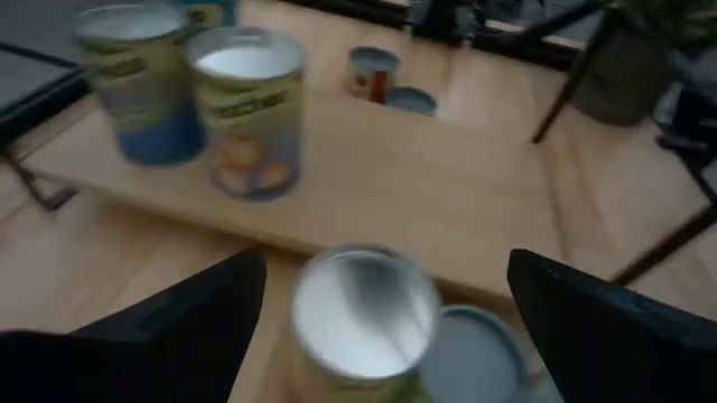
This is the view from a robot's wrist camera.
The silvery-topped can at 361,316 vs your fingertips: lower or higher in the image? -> The silvery-topped can at 361,316 is lower in the image.
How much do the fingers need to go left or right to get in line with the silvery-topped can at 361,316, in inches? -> About 0.4 in to the left, I think.
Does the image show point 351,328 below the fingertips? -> Yes.
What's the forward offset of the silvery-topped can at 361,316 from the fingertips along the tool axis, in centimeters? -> Something like 4.4 cm.
